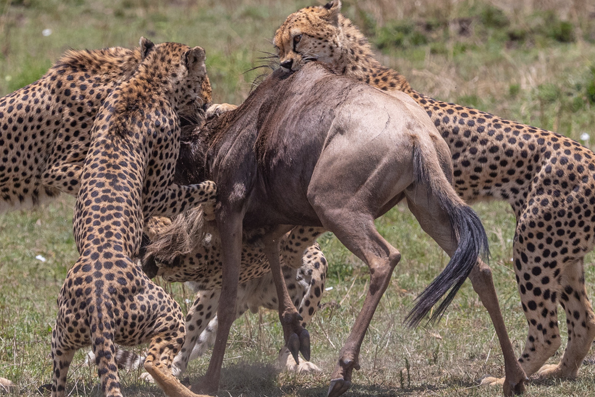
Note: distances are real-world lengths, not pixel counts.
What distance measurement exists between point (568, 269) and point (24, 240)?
5.37 metres

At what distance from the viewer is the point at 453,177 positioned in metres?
11.8

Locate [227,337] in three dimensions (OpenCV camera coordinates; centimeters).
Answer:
(-37, 73, 1152)

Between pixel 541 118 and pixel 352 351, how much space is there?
8871mm

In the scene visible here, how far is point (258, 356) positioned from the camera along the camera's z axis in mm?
12797

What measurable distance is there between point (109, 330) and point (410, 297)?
4.30 m

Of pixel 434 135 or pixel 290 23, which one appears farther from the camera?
pixel 290 23

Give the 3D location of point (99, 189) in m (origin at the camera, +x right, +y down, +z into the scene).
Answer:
(-0.99, -0.05, 10.93)

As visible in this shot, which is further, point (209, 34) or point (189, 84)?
point (209, 34)

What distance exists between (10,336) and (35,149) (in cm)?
128

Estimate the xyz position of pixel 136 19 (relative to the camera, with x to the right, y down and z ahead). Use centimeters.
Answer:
(-199, -221, 2706)

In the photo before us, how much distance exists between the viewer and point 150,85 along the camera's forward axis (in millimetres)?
12158

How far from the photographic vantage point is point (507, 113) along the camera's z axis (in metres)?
19.8

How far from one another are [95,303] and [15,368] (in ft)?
7.31

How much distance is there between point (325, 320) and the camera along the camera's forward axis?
13.6 m

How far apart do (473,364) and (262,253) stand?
1456mm

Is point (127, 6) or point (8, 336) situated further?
point (127, 6)

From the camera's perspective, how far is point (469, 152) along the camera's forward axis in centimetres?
1213

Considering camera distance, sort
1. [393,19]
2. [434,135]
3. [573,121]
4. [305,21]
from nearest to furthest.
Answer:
1. [434,135]
2. [305,21]
3. [573,121]
4. [393,19]

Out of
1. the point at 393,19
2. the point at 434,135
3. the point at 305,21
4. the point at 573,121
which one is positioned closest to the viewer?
the point at 434,135

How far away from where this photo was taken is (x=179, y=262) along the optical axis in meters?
12.7

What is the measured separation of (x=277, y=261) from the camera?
12.0m

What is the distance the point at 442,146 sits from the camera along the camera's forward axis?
11129 mm
